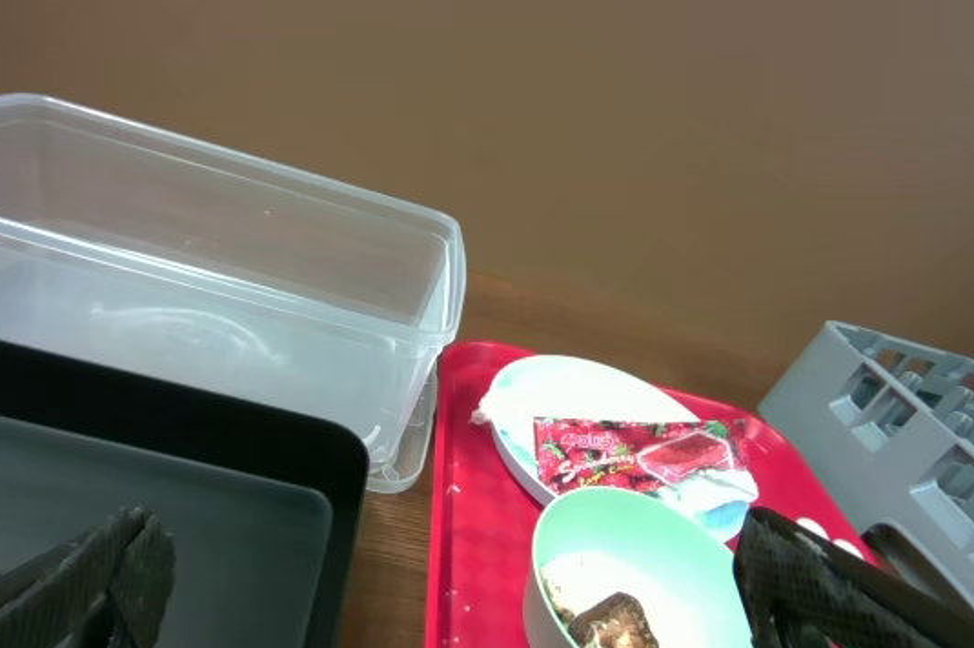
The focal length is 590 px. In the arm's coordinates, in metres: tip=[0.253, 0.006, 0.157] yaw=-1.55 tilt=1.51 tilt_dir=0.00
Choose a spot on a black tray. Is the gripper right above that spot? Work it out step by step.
Black tray: pixel (30, 439)
Spot straight below the gripper: below the picture
Gap right in the picture ≈ -0.164 m
Gap up in the picture ≈ 0.155 m
Picture right, in the arm's axes = (cos(yaw), sin(yaw)) = (cos(-1.55), sin(-1.55)) = (0.021, -1.000)
Picture up, in the arm's axes = (-sin(yaw), cos(yaw)) = (1.000, 0.021)
Move = gap right * picture right + gap up * picture up = -0.164 * (0.021, -1.000) + 0.155 * (1.000, 0.021) = (0.152, 0.167) m
Target = tip + move = (0.253, 0.006) + (0.152, 0.167) = (0.405, 0.173) m
Distance to move = sqrt(0.152^2 + 0.167^2) = 0.226 m
Lined up (within 0.02 m)? 0.226 >= 0.02, so no
